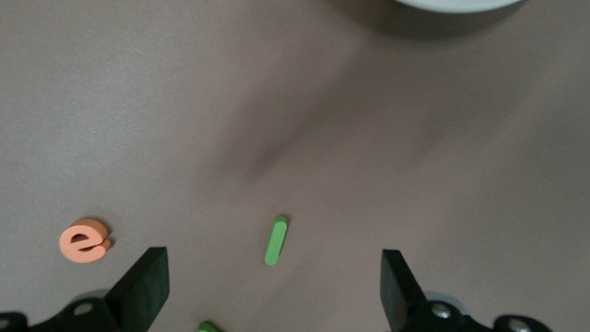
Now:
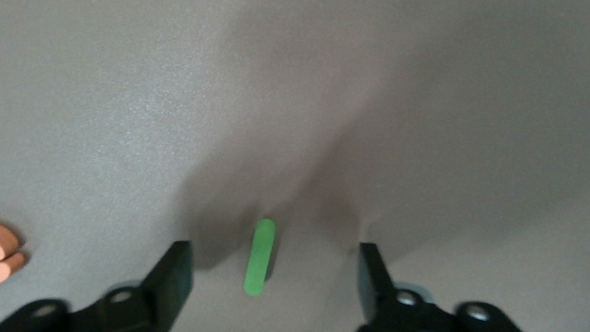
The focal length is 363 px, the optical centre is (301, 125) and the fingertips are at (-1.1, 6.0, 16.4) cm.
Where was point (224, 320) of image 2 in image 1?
[249, 281]
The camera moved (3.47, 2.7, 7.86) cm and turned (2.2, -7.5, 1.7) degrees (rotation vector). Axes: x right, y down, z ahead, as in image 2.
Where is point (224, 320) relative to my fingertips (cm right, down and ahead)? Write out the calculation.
In image 1: (249, 281)
Lens distortion: small
With the camera's turn undone = (249, 281) rotated by (-2.2, 7.5, -1.7) degrees = (301, 297)
Shift in x = 301 - 224 = 77 px
Pixels from centre = 301 - 301 = 0 px
Depth = (focal length * move right - pixels from centre * move ahead) / shift = (363 * 3.47 - 0 * 7.86) / 77 = (1259.61 - 0) / 77 = 1259.61 / 77 = 16.4 cm
Right of the camera = (x - centre x) * depth / focal length = (224 - 301) * 16.4 / 363 = -3.5 cm
Down from the camera = (y - centre y) * depth / focal length = (320 - 125) * 16.4 / 363 = 8.8 cm
Offset = (right, down, depth) - fingertips = (-3.5, 8.8, 16.4) - (-1.1, 6.0, 16.4) = (-2.4, 2.8, 0.0) cm
Is that point where the fingertips would close? no
